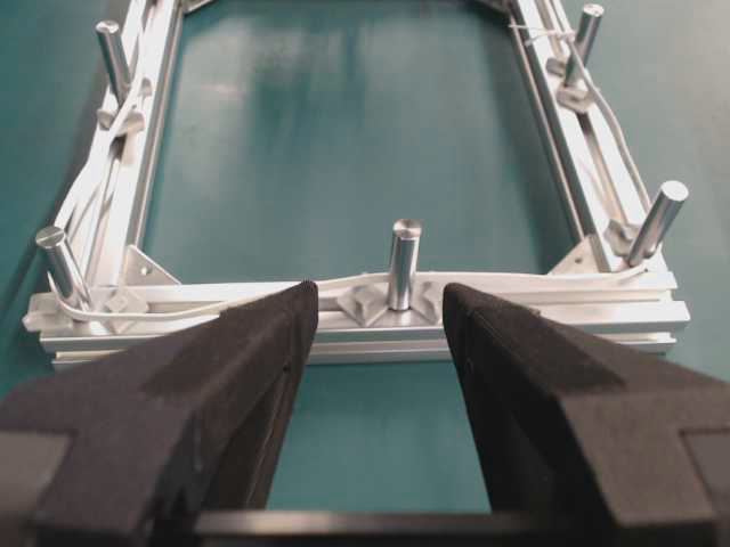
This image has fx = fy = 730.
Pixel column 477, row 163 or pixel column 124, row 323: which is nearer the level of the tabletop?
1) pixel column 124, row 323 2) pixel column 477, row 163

2)

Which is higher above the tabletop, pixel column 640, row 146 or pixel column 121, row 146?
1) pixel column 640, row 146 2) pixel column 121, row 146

2)

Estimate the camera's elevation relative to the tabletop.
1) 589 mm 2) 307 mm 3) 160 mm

2)

